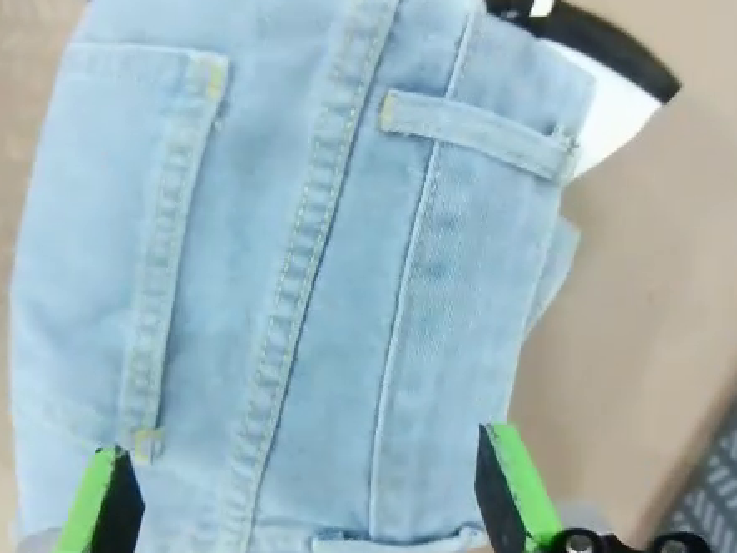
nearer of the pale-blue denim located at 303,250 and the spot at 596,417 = the pale-blue denim located at 303,250
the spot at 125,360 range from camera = 18.2 centimetres
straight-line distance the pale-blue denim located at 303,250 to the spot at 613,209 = 14.6 centimetres
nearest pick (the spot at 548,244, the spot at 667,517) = the spot at 548,244
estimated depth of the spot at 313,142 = 17.0 centimetres
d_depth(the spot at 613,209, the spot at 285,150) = 7.9 centimetres
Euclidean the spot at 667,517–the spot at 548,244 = 19.0 centimetres
